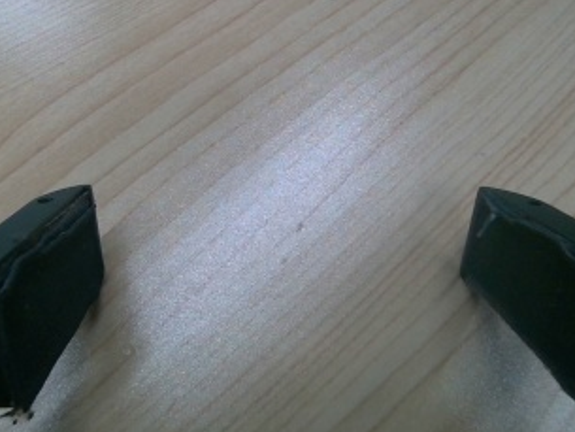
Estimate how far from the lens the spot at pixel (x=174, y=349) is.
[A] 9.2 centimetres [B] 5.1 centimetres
[A]

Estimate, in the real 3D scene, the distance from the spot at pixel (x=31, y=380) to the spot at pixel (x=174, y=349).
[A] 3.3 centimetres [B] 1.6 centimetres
[A]

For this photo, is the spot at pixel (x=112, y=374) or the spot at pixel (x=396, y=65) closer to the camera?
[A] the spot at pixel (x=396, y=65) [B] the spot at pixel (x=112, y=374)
[B]

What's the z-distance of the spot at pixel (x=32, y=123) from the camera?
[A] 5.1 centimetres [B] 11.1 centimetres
[B]

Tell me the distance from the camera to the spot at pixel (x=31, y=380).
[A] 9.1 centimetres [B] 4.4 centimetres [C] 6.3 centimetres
[C]

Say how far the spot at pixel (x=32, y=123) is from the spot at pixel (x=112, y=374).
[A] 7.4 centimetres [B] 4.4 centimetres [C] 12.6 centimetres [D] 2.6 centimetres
[A]

